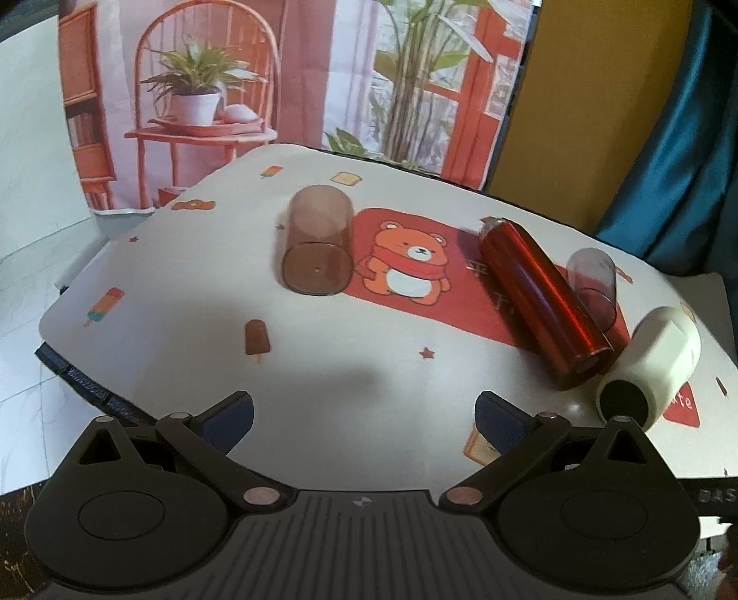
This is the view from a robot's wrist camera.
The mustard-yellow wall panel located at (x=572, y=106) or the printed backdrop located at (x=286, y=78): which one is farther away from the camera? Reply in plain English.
The printed backdrop is more distant.
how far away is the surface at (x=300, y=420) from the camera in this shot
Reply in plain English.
I'd say 22.9 cm.
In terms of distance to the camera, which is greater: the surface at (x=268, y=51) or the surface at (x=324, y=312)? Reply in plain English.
The surface at (x=268, y=51), it's more distant.
